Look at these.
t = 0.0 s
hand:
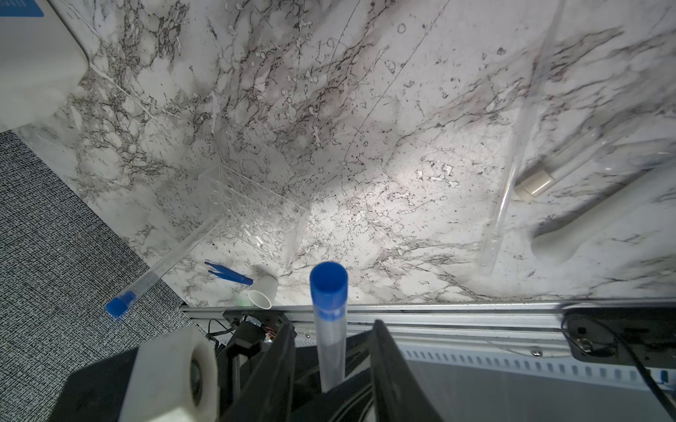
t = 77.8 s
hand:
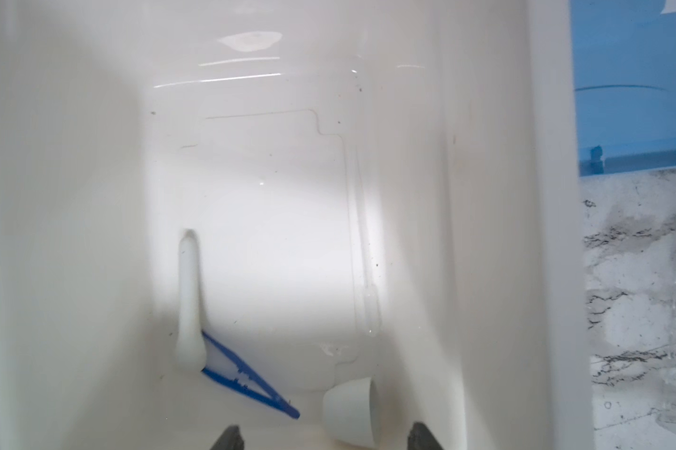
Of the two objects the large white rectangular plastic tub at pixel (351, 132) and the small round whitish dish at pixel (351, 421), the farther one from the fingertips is the large white rectangular plastic tub.
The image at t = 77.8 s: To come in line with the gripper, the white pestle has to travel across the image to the right.
